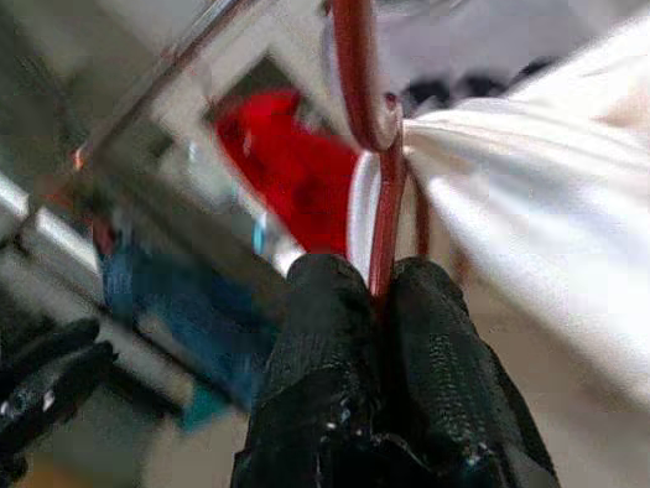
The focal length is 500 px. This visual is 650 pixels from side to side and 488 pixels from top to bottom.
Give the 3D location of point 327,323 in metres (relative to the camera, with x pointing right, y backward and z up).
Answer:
(0.000, -0.068, -0.011)

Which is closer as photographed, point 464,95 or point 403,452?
point 403,452

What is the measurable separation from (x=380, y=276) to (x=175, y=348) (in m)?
0.865

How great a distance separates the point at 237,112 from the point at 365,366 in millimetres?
568

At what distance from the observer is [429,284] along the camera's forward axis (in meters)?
0.082

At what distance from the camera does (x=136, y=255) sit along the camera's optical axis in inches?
32.78

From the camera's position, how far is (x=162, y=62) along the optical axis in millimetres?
517

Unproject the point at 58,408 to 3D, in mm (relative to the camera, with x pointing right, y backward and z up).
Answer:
(-132, -249, -81)

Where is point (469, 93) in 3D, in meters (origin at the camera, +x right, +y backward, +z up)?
(0.144, -0.488, 0.150)

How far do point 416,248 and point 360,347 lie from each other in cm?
5.7

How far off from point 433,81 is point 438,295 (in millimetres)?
472

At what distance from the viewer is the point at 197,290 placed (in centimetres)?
86.5

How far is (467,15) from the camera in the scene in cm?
42.2

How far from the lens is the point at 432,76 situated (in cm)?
50.4

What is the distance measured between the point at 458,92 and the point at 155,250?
0.579 metres

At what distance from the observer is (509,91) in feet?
1.486

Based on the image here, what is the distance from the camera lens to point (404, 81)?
0.535m

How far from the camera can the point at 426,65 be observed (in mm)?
496

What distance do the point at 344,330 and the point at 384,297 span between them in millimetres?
19
